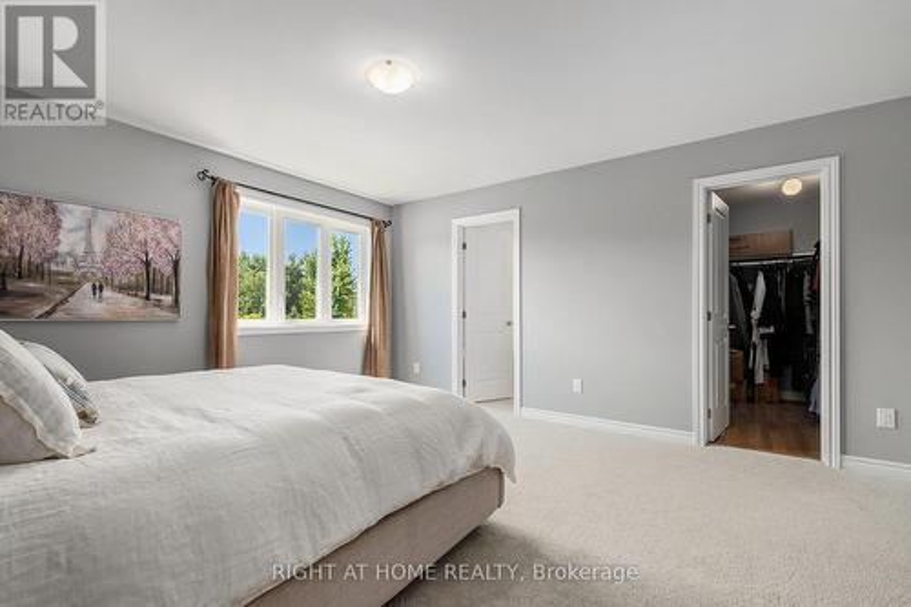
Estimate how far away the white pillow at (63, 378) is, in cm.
152.4
